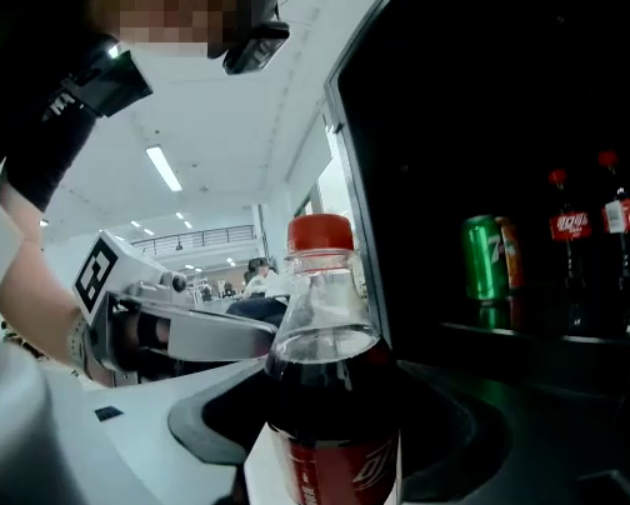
Relative to the camera, the green can at pixel [484, 261] sits at a depth of 19 cm.
Relative to the camera, the point at [480, 274] sits at a depth of 20 cm.
Relative to the camera, the point at [338, 176] sits at a depth of 202 cm.
Relative to the camera, the point at [249, 286] sits at a depth of 263 cm.
Relative to the camera, the point at [235, 200] sits at a depth of 400 cm.
Relative to the camera, the point at [319, 203] sits at a depth of 252 cm.
The distance separating the point at [326, 138] and the green can at pixel [484, 261] is roughly 206 cm.
